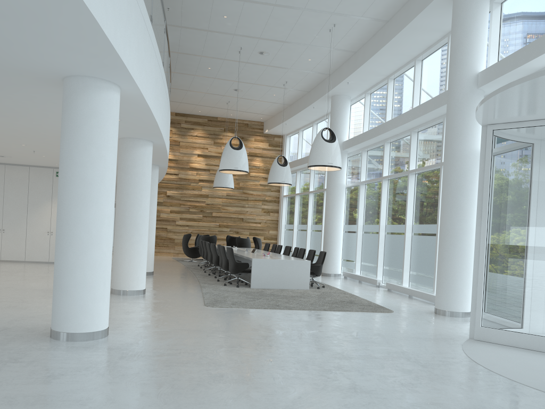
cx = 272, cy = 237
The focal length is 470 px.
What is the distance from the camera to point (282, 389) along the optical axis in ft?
13.9

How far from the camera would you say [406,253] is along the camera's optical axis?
12.3 meters

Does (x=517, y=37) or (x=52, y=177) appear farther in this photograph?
(x=52, y=177)

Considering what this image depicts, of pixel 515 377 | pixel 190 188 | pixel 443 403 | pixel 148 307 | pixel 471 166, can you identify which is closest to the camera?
pixel 443 403

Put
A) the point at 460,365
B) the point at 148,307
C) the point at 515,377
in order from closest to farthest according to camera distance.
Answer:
1. the point at 515,377
2. the point at 460,365
3. the point at 148,307

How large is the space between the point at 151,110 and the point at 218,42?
7360 mm

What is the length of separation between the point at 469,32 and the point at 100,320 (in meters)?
8.12

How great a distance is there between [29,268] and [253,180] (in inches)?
462

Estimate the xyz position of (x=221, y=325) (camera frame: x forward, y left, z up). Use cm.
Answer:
(694, 76, -129)

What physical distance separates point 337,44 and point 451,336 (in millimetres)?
9186

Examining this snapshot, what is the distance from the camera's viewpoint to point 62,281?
554 cm

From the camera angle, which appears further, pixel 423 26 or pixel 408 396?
pixel 423 26

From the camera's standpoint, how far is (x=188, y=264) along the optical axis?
57.4ft

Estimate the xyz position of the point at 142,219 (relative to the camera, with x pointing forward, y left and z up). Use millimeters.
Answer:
(9411, 2584, 360)

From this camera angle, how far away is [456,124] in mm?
8895

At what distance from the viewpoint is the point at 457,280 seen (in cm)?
885

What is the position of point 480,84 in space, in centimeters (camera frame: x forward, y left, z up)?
(871, -385, 282)

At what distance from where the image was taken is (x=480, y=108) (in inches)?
237

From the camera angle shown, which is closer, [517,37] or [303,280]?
[517,37]

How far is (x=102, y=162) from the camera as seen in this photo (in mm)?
5615

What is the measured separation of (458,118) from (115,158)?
20.8 ft

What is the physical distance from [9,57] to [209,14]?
7.70 meters

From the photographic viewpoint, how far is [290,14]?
37.6 feet
